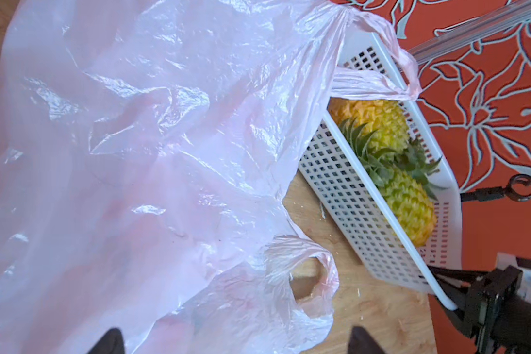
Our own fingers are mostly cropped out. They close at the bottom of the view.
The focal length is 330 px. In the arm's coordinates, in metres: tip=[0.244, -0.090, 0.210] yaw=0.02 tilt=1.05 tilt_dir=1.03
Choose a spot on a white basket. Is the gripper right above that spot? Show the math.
White basket: at (331, 168)
Going straight down, the gripper lands at: (73, 316)
Error right in the picture ≈ 0.270 m
Error up in the picture ≈ 0.143 m
Picture right, in the arm's axes = (cos(yaw), sin(yaw)) = (cos(0.02), sin(0.02)) = (1.000, 0.020)
Picture up, in the arm's axes = (-sin(yaw), cos(yaw)) = (-0.020, 1.000)
Move = error right * picture right + error up * picture up = 0.270 * (1.000, 0.020) + 0.143 * (-0.020, 1.000) = (0.267, 0.148) m
New position = tip + move = (0.244, -0.090) + (0.267, 0.148) = (0.511, 0.058) m
Length of the move = sqrt(0.267^2 + 0.148^2) = 0.305 m
Lined up (within 0.02 m)? 0.305 >= 0.02, so no
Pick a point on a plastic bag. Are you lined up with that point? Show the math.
Plastic bag: at (169, 75)
Going straight down, the gripper lands at: (73, 316)
Error right in the picture ≈ 0.040 m
Error up in the picture ≈ 0.164 m
Picture right, in the arm's axes = (cos(yaw), sin(yaw)) = (cos(0.02), sin(0.02)) = (1.000, 0.020)
Picture up, in the arm's axes = (-sin(yaw), cos(yaw)) = (-0.020, 1.000)
Move = error right * picture right + error up * picture up = 0.040 * (1.000, 0.020) + 0.164 * (-0.020, 1.000) = (0.037, 0.165) m
New position = tip + move = (0.244, -0.090) + (0.037, 0.165) = (0.281, 0.075) m
Length of the move = sqrt(0.037^2 + 0.165^2) = 0.169 m
Lined up (within 0.02 m)? 0.169 >= 0.02, so no
